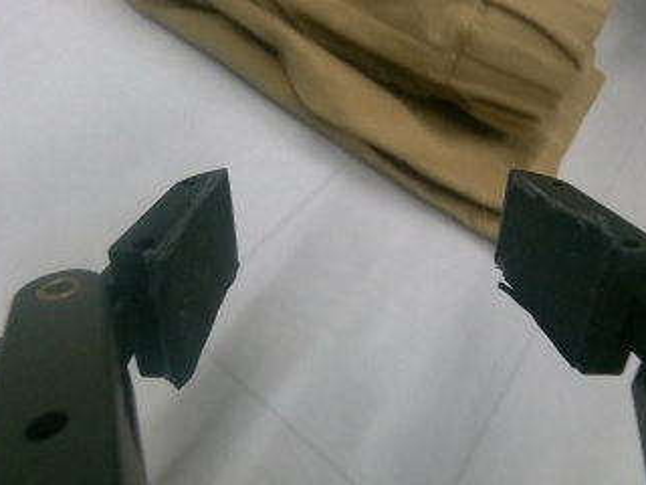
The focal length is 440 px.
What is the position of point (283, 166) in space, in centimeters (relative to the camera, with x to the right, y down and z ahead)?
(-1.5, -2.8, 16.5)

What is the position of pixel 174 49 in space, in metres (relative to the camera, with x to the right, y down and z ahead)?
(-0.061, -0.079, 0.182)

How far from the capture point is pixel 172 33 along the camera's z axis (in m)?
0.186

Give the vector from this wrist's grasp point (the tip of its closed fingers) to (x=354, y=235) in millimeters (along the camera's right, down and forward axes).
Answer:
(3, 2, 49)

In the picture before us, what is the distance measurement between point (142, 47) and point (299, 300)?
12.3cm

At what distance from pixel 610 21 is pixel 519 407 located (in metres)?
0.236

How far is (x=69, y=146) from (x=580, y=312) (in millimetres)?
161

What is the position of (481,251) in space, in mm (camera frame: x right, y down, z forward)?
(60, 3, 163)

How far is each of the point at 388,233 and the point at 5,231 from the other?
12.4 cm

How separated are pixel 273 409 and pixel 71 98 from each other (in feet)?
0.434

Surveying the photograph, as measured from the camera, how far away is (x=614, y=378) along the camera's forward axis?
149mm

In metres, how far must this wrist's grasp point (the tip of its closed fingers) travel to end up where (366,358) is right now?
0.052

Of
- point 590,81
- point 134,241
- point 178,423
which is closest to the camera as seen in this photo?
point 134,241

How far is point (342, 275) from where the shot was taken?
0.149 metres

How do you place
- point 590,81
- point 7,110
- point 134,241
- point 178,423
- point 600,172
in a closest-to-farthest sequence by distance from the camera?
point 134,241 → point 178,423 → point 7,110 → point 600,172 → point 590,81

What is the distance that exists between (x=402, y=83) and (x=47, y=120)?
0.132m

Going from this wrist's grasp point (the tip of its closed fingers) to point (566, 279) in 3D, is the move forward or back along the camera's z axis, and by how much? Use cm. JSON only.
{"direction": "back", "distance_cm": 2.4}

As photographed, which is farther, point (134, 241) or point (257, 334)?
point (257, 334)

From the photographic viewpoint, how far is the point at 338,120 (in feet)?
0.545

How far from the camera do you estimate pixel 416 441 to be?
0.425 feet

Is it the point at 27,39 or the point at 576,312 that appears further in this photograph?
the point at 27,39

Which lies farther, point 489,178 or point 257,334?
point 489,178

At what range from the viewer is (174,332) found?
8.0cm

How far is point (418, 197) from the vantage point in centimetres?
16.9

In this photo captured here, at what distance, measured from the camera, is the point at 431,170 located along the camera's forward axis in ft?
0.536

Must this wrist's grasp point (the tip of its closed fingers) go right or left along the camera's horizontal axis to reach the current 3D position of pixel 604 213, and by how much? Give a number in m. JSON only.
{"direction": "right", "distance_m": 0.045}

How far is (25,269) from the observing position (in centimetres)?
13.3
